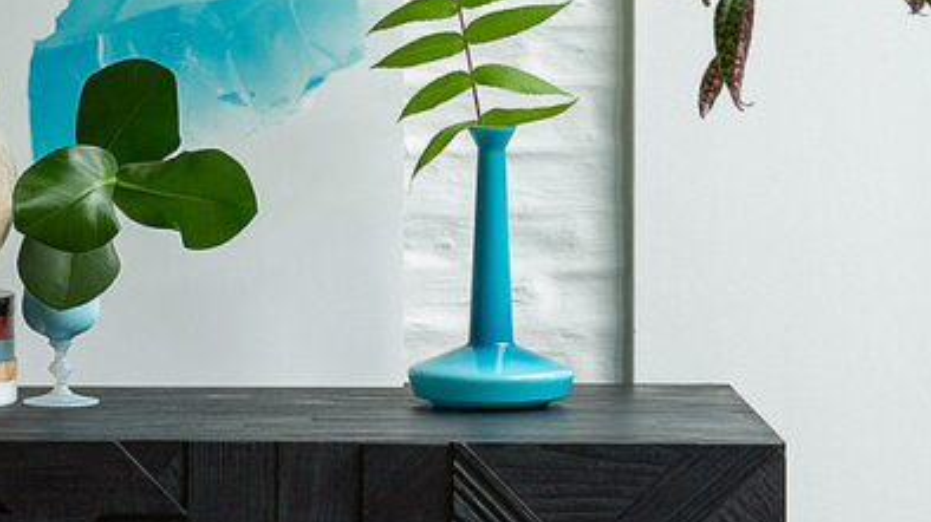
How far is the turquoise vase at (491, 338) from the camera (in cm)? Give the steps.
Opposite edges: (491, 126), (489, 410)
Physical size ≈ 30.4 cm
Size in the image = sqrt((491 - 489)^2 + (410 - 126)^2) = 284 px
Focal length ≈ 2640 px
Distance = focal length * physical size / size in the image = 2640 * 30.4 / 284 = 282.6 cm
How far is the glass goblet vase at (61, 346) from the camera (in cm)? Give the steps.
Opposite edges: (25, 292), (25, 404)
Physical size ≈ 12.1 cm
Size in the image = 404 - 292 = 112 px
Distance = focal length * physical size / size in the image = 2640 * 12.1 / 112 = 285.2 cm
